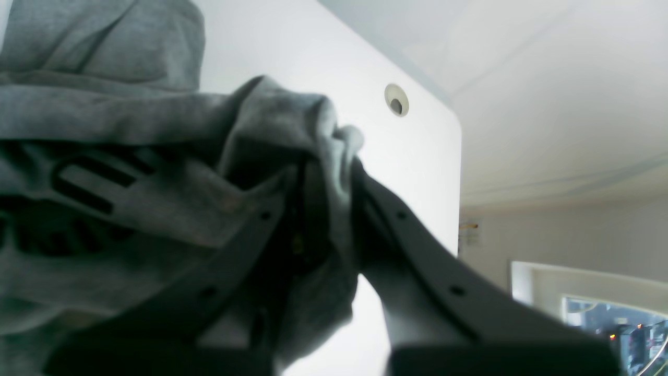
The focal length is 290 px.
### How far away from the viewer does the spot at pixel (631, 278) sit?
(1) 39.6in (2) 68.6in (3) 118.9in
1

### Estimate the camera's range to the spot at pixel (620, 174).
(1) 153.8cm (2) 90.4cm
2

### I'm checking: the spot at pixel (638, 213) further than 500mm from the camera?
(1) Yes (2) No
1

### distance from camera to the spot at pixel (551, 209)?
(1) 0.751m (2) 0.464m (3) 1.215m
3

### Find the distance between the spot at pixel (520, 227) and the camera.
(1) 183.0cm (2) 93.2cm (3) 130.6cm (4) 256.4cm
3

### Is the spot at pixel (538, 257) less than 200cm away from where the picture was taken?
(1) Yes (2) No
1

